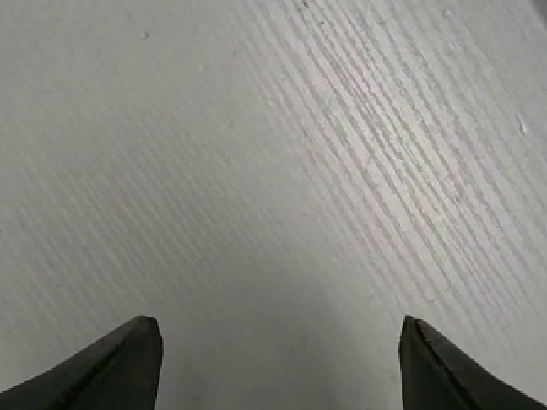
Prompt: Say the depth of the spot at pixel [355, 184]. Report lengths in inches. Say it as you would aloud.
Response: nine inches

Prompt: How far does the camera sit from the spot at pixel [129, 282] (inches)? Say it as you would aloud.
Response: nine inches

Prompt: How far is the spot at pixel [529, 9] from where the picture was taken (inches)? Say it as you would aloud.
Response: nine inches

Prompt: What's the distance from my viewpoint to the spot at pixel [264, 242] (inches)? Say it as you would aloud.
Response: nine inches

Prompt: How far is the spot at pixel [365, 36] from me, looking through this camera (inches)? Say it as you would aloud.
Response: nine inches

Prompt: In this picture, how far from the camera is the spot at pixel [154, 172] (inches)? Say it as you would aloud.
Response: nine inches

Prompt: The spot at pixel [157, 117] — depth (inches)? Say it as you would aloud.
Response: nine inches

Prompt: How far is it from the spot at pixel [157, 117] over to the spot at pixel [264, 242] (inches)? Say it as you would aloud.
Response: two inches

